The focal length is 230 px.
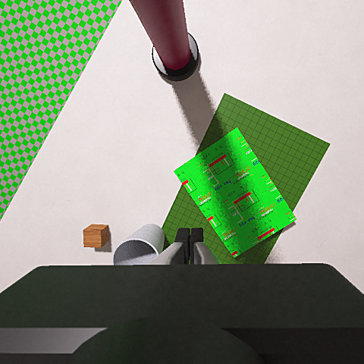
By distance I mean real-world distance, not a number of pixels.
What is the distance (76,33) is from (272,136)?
4.533 ft

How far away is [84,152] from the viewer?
0.50 metres

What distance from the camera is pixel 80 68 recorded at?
4.417 feet

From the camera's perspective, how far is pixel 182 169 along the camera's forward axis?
0.45 metres

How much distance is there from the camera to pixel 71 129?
0.49 metres

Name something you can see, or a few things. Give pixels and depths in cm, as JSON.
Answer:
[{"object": "book", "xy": [235, 193], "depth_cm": 44.8}, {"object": "cup", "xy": [139, 248], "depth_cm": 49.3}, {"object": "cube", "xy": [95, 236], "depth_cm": 48.2}]

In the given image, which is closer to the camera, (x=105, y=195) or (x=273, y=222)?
(x=273, y=222)

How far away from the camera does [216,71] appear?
0.45m

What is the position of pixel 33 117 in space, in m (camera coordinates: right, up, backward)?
(-0.879, 0.381, -1.417)

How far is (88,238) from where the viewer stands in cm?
48.4

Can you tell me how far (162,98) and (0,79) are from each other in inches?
56.93

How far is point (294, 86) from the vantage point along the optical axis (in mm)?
435

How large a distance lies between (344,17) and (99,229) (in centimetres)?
63.3

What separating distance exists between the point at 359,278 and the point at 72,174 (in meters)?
0.67

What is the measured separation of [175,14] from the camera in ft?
0.87

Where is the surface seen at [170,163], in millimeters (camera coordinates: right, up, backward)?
(-24, 39, -482)
